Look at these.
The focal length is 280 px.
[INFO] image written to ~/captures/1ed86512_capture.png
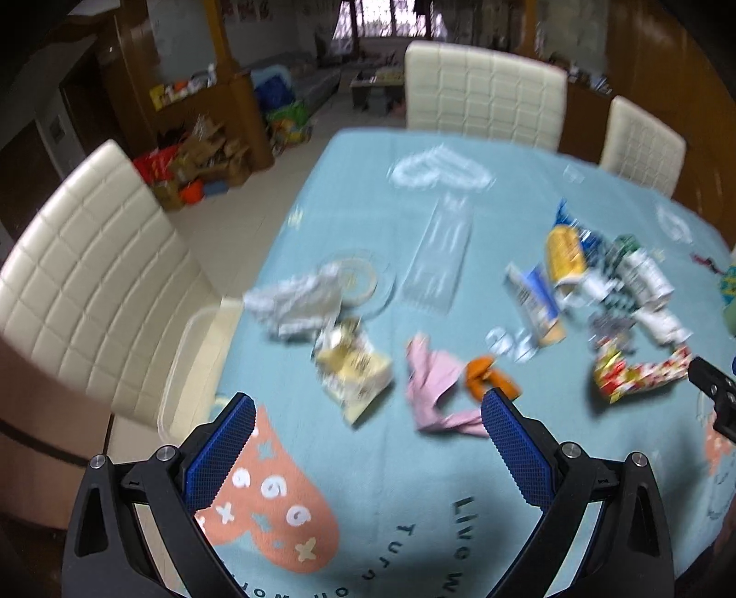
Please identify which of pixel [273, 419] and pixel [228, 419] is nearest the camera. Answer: pixel [228, 419]
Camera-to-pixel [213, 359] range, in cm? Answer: 51.7 centimeters
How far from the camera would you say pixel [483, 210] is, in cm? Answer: 33.5 centimeters
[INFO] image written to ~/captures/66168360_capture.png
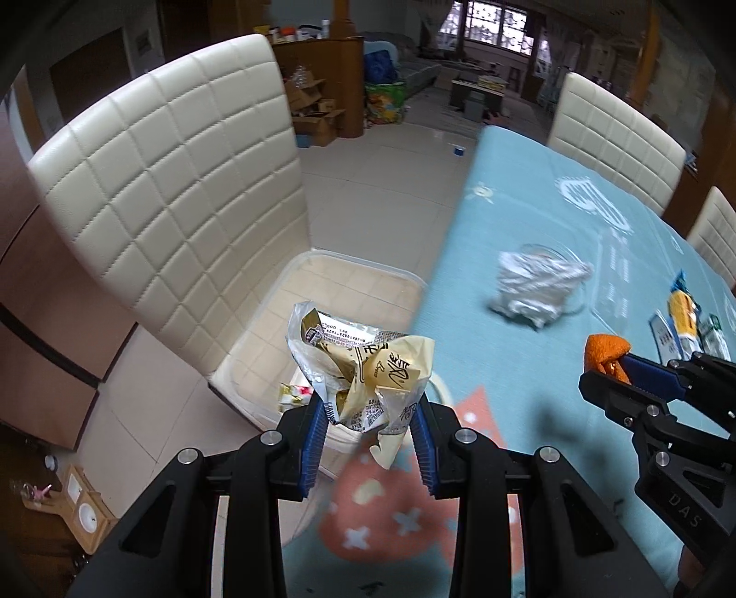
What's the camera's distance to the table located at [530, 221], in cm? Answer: 28.1 centimeters
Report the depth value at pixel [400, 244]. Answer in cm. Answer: 131.8 centimeters
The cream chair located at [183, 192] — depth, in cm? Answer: 29.5 centimeters
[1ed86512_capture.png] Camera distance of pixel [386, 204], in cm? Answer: 34.9 centimeters
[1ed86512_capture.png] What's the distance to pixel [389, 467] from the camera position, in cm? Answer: 18.5 centimeters
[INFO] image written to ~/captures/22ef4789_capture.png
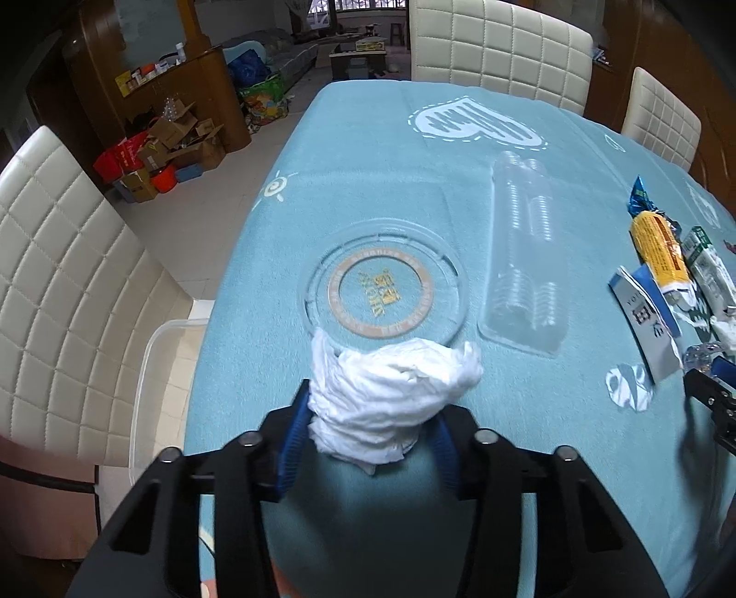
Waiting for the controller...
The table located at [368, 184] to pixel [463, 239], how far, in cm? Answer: 8.4 centimeters
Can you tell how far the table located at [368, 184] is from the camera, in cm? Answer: 20.0 centimeters
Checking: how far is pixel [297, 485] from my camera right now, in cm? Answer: 10.9 centimeters
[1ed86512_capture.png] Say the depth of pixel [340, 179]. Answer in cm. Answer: 39.5 centimeters
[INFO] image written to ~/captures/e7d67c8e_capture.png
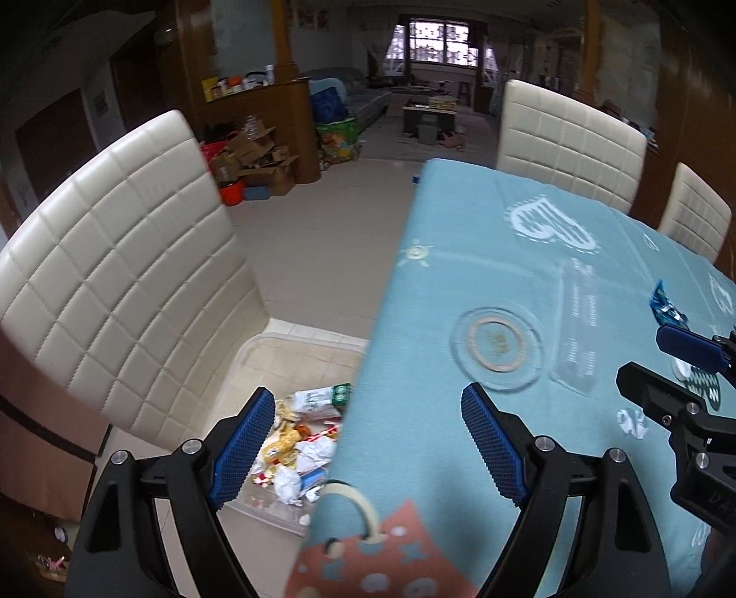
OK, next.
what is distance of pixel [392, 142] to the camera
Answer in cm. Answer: 268.3 centimeters
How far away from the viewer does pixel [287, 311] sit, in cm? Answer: 127.1 centimeters
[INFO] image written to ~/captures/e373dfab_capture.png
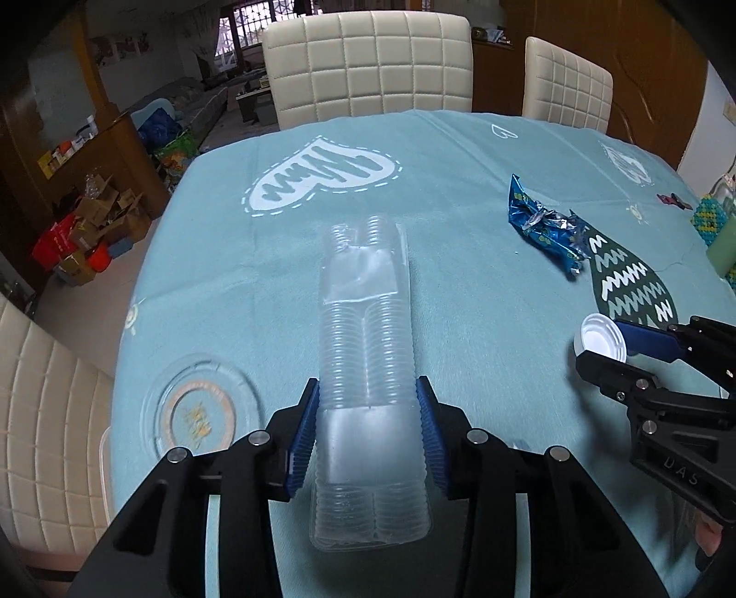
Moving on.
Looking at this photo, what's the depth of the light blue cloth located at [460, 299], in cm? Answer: 18.1 centimeters
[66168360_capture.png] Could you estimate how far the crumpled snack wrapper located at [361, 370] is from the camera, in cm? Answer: 9.8 centimeters
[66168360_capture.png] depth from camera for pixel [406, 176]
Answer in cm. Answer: 164.5 centimeters
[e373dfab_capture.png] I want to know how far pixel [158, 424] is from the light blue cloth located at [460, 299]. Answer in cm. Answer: 22.3 centimeters
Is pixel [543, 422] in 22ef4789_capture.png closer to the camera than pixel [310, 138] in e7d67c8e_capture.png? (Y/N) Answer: Y
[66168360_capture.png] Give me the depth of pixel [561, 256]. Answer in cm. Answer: 25.3 centimeters
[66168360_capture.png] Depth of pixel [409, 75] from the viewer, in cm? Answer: 232.9 centimeters
